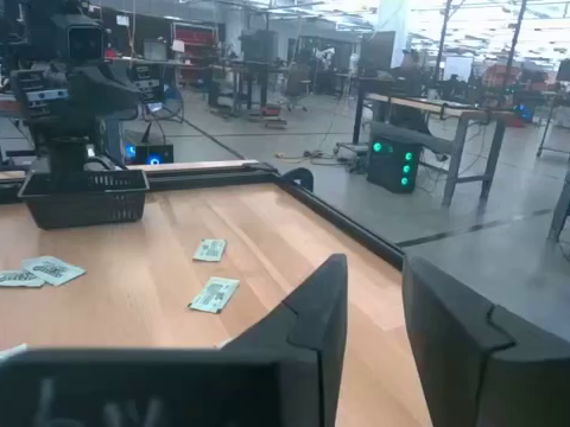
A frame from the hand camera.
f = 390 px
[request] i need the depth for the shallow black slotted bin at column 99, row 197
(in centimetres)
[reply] Its depth is about 53.2 centimetres.
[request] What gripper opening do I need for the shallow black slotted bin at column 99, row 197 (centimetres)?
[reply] roughly 7.1 centimetres
